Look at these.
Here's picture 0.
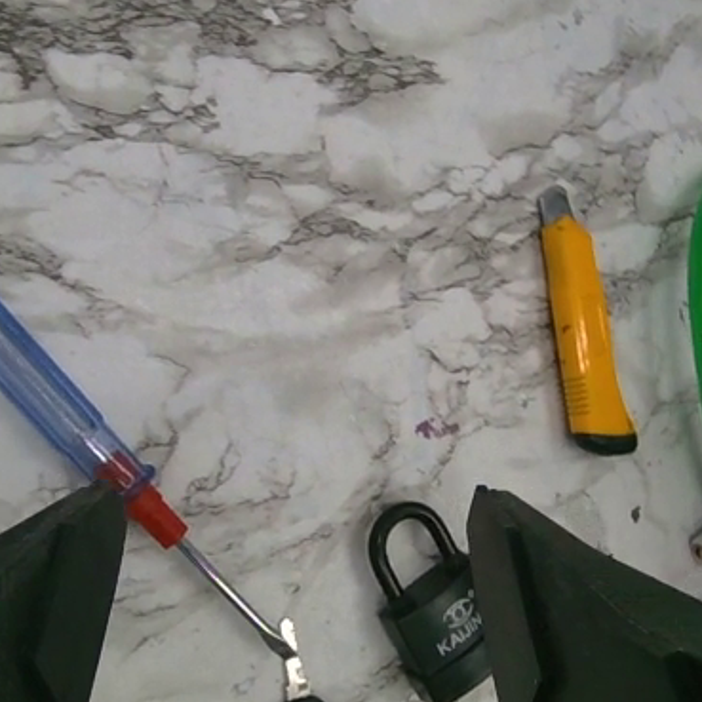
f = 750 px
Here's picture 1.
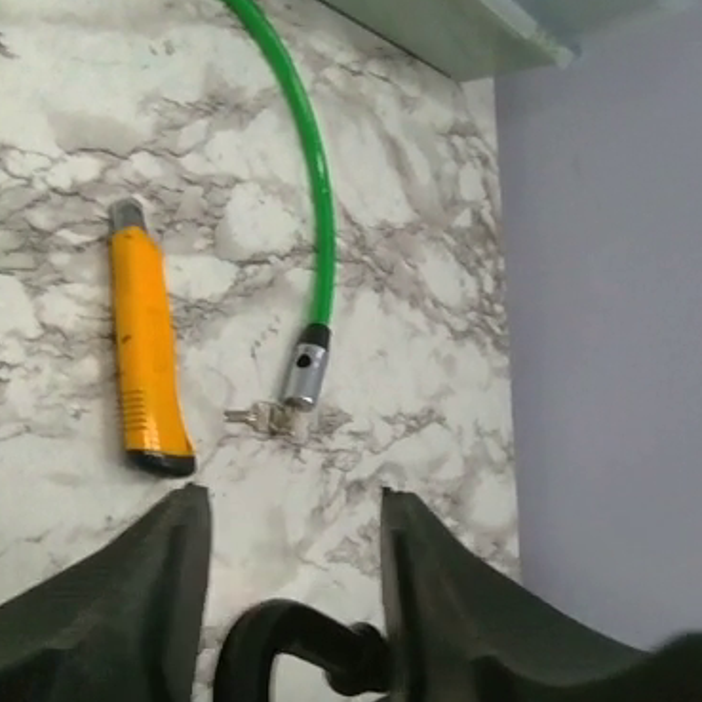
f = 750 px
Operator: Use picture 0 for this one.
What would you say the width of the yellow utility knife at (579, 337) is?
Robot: Roughly 3.1 centimetres.
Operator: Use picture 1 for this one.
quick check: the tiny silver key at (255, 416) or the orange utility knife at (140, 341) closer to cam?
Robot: The orange utility knife is closer to the camera.
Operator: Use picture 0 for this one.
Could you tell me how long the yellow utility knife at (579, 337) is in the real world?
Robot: Around 14.0 centimetres, longest side.
